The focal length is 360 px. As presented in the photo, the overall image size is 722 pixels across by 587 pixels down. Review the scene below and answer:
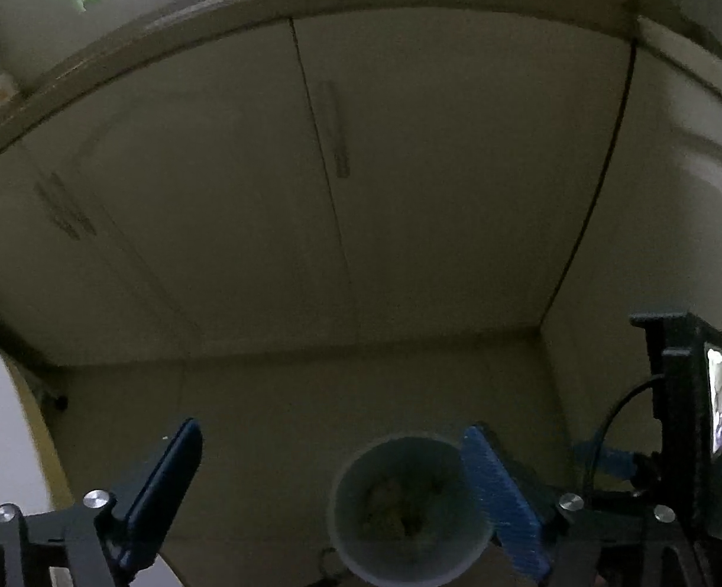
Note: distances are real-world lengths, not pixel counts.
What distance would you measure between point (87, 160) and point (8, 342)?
0.748 m

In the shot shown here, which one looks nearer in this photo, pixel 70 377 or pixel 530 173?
pixel 530 173

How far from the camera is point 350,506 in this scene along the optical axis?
24.36 inches

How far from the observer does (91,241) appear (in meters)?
0.480

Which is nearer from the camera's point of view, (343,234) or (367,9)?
(367,9)

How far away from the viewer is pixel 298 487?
0.694 meters

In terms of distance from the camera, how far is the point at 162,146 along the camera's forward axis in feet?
1.256

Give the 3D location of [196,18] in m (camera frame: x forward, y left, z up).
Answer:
(0.273, 0.151, 0.275)

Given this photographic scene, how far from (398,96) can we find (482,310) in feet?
1.411

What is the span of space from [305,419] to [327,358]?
15.3 centimetres

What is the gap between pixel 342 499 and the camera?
24.31 inches

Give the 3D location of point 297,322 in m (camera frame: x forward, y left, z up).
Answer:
(0.677, 0.113, -0.051)

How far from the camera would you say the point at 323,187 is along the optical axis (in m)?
0.457

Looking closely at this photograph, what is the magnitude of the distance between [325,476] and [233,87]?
0.693 metres

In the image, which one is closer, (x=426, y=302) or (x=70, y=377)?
(x=426, y=302)

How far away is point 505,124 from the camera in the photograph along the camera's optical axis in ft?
1.291

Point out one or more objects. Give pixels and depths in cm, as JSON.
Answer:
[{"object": "pale blue round bin", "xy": [409, 515], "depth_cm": 61.4}]

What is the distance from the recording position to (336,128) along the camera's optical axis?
394 millimetres
